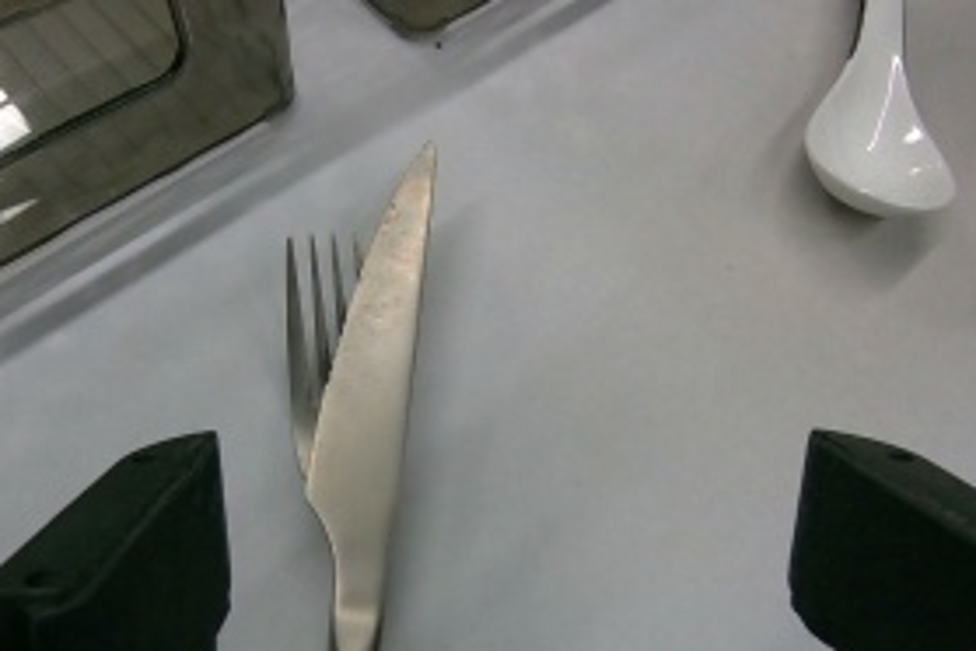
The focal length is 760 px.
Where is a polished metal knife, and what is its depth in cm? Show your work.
Pixel: (365, 397)
Endpoints: (308, 485), (398, 494)
Size in the image = √((398 − 308)² + (494 − 485)²) = 90 px
Real size ≈ 2.0 cm
Distance from the camera = focal length × real size / size in the image = 760 × 2.0 / 90 = 16.9 cm
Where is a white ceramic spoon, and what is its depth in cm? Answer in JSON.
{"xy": [876, 159], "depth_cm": 21.8}
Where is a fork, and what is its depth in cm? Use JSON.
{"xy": [309, 351], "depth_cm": 19.6}
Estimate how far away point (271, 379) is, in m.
0.195
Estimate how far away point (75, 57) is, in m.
0.229
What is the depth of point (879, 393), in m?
0.205
